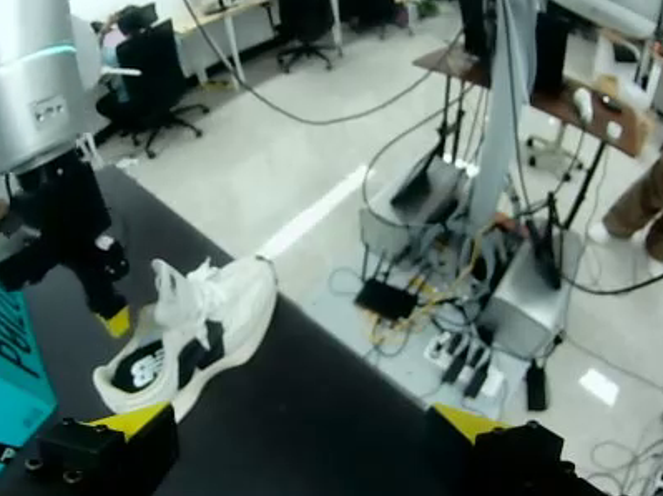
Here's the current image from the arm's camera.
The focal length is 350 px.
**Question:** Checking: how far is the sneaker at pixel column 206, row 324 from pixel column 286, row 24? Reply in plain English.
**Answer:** From the sneaker at pixel column 206, row 324 to pixel column 286, row 24 it is 309.4 centimeters.

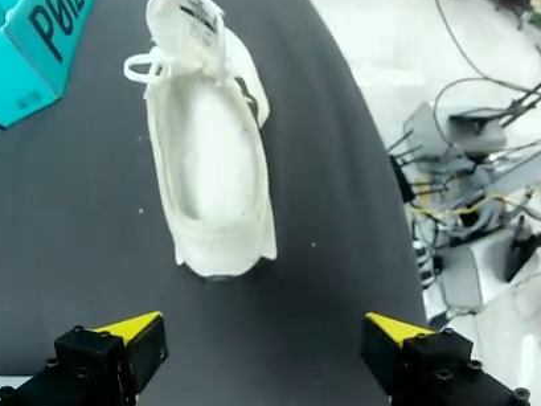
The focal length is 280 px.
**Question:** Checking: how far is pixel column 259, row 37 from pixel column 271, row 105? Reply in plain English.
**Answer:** From pixel column 259, row 37 to pixel column 271, row 105 it is 12.3 centimeters.

